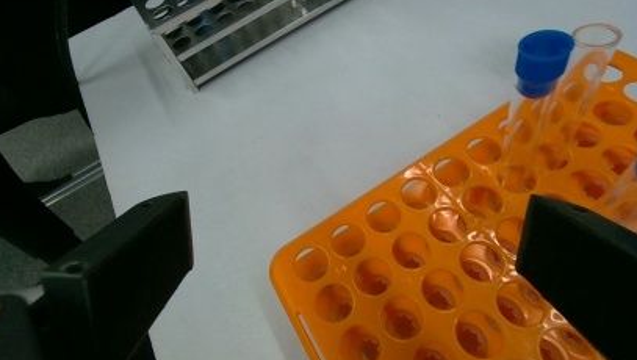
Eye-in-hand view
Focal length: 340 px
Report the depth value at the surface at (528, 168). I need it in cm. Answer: 17.5 cm.
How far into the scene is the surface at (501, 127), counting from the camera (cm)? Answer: 19.1 cm.
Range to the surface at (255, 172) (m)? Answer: 0.272 m.
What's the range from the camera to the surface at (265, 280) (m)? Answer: 0.225 m.
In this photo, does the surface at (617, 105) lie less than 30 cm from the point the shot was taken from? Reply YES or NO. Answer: YES.
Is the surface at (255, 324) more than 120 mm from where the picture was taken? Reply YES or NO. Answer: YES.
